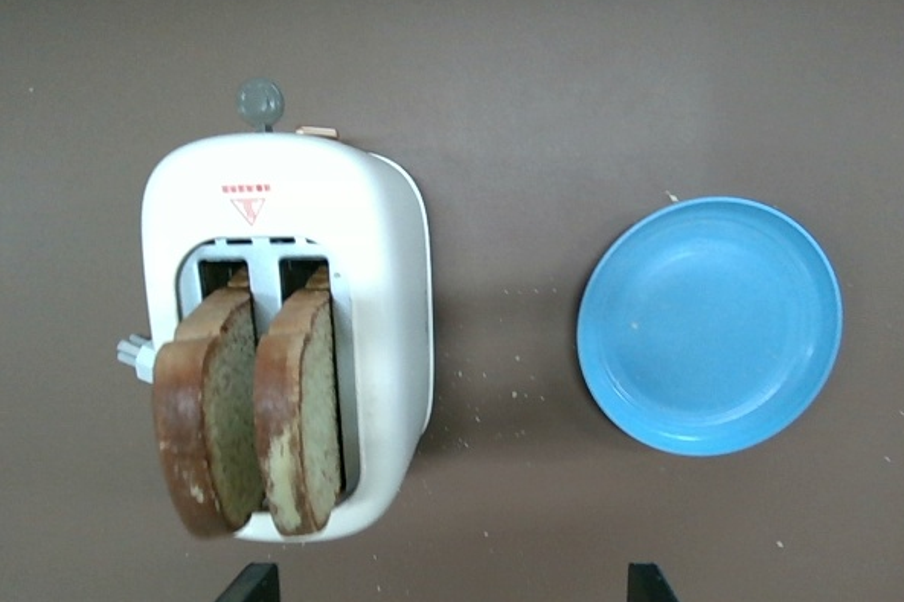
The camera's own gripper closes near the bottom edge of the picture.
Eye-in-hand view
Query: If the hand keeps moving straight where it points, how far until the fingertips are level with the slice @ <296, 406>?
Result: about 7.9 centimeters
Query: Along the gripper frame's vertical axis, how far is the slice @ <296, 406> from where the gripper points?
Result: up by 3.4 centimeters
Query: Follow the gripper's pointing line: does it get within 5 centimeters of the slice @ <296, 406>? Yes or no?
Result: no
